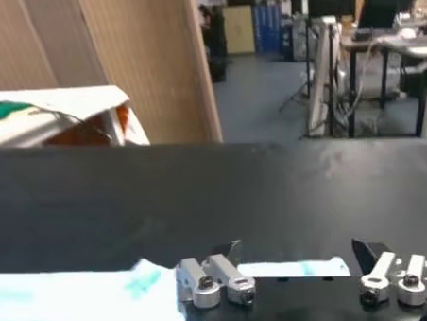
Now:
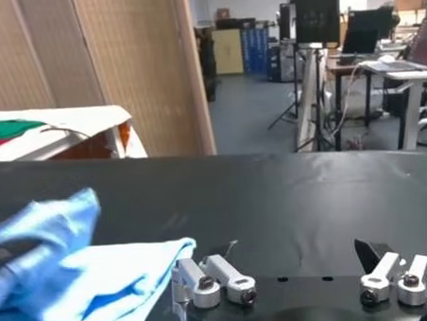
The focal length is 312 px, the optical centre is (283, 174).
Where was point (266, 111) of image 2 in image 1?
[278, 92]
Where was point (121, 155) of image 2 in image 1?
[120, 141]
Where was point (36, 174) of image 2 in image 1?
[7, 164]
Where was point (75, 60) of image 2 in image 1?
[74, 38]
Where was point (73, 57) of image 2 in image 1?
[72, 35]
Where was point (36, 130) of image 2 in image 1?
[22, 112]
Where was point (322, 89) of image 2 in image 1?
[336, 68]
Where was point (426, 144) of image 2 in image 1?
out of view
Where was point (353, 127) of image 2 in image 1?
[368, 108]
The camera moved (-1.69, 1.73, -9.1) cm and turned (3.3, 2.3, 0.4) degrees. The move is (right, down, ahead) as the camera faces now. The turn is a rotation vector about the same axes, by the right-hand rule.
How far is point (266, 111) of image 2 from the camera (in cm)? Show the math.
In image 1: (278, 92)
Lens distortion: small
Without the rotation = (278, 92) rotated by (-3.3, -2.3, -0.4) degrees = (265, 111)
Parallax in x = 265 - 266 = -1 px, too small to triangulate
Depth ≈ 430.4 cm
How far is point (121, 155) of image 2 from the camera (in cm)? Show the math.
In image 1: (120, 141)
Lens distortion: small
Without the rotation = (120, 141) rotated by (-3.3, -2.3, -0.4) degrees = (104, 160)
Parallax in x = 104 - 121 = -17 px
Pixels from centre = 104 - 283 = -179 px
Depth = (focal length × move right - pixels from centre × move ahead) / parallax = (312 × (-1.69) - (-179) × (-9.1)) / (-17) = (-527.28 - 1628.9) / (-17) = -2156.18 / (-17) = 126.8 cm
